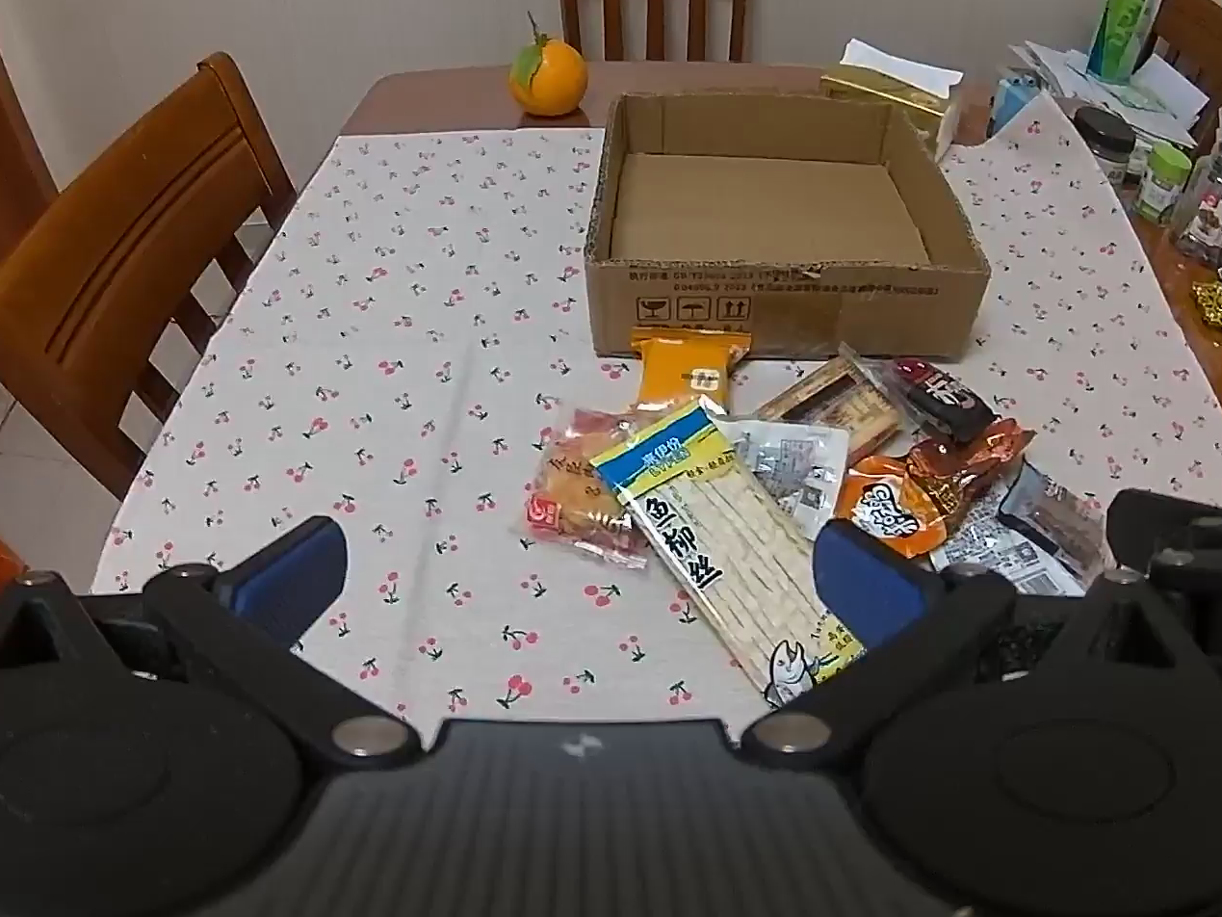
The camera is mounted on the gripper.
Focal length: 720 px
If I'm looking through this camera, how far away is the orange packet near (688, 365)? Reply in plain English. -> I'd estimate 41.8 centimeters.
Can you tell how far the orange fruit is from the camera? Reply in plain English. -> Somewhere near 66.7 centimeters.
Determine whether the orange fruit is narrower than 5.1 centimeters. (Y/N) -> N
